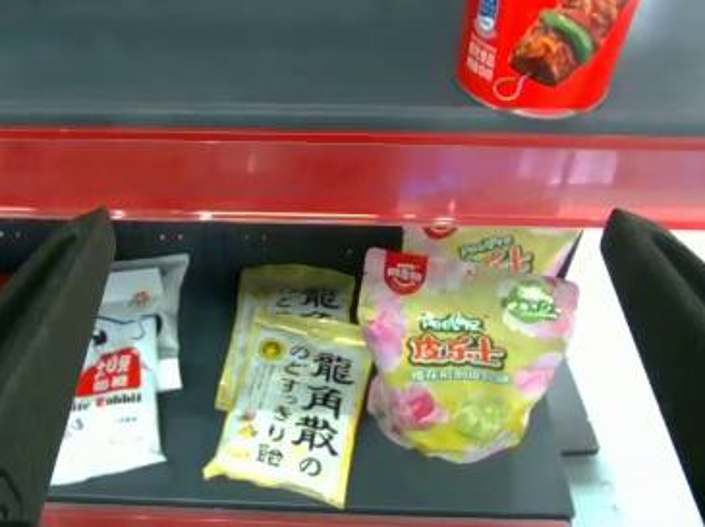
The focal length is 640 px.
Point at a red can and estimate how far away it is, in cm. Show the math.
Position in the image: (553, 2)
Endpoints: (467, 0), (633, 13)
Size in pixels = √((633 - 467)² + (13 - 0)²) = 167 px
Real size ≈ 6.2 cm
Distance = focal length × real size / size in pixels = 640 × 6.2 / 167 = 23.8 cm
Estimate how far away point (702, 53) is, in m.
0.304
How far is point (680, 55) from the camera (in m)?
0.303
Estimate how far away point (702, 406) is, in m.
0.093
